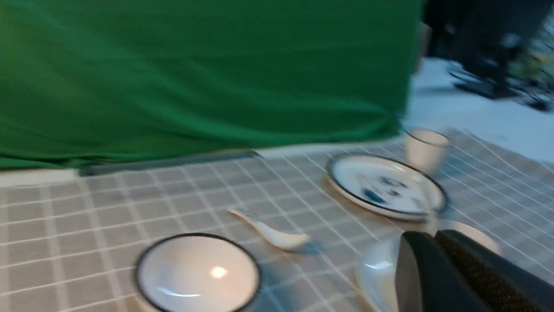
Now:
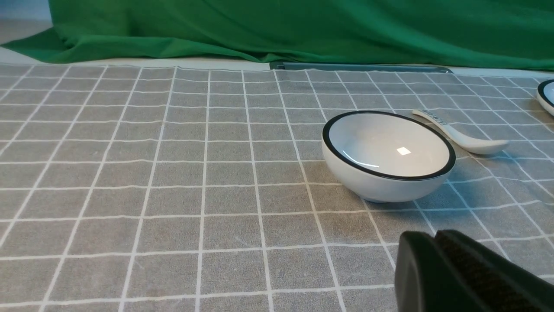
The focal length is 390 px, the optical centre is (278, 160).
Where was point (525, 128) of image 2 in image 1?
[323, 208]
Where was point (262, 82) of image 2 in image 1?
[68, 197]
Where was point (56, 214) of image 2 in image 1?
out of view
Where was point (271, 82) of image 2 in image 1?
[78, 196]
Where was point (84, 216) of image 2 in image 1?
out of view
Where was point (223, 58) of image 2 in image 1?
[16, 171]
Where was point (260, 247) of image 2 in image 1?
out of view
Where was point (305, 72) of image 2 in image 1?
[116, 176]
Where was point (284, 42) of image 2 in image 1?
[90, 146]
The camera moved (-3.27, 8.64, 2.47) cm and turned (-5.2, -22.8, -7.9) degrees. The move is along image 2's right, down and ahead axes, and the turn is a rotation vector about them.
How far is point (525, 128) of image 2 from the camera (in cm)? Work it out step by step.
In image 1: (323, 208)
Lens distortion: small
Corrected for the turn = (323, 208) rotated by (5.2, 22.8, 7.9) degrees = (490, 194)
Disparity in y = 194 - 128 = 66 px
Pixels from centre = 194 - 160 = 34 px
Depth = (focal length * move down - pixels from centre * move ahead) / disparity = (390 * 8.64 - 34 * 2.47) / 66 = (3369.6 - 83.98) / 66 = 3285.62 / 66 = 49.8 cm
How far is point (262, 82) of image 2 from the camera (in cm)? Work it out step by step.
In image 1: (68, 197)
Lens distortion: small
Corrected for the turn = (68, 197) rotated by (5.2, 22.8, 7.9) degrees = (240, 143)
Disparity in y = 143 - 82 = 61 px
Pixels from centre = 143 - 160 = -17 px
Depth = (focal length * move down - pixels from centre * move ahead) / disparity = (390 * 8.64 - (-17) * 2.47) / 61 = (3369.6 - (-41.99)) / 61 = 3411.59 / 61 = 55.9 cm
